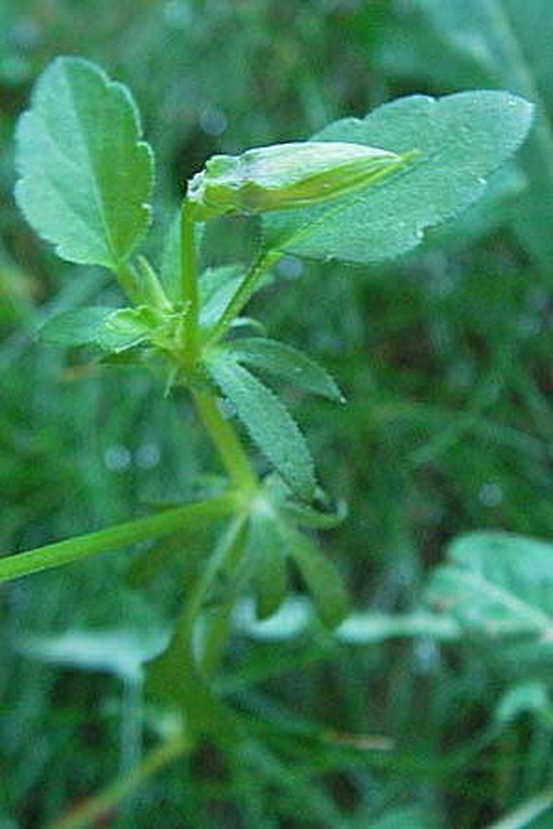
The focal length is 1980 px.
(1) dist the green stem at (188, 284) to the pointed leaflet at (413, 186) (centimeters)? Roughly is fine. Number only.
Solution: 2
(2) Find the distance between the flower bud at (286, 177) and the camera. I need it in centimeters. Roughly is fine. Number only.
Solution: 13
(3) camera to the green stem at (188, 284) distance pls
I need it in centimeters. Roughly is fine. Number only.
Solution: 14
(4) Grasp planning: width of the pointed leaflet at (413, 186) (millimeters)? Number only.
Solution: 9
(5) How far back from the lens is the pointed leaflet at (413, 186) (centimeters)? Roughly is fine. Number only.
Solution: 14
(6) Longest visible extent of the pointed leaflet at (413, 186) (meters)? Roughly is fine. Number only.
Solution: 0.02
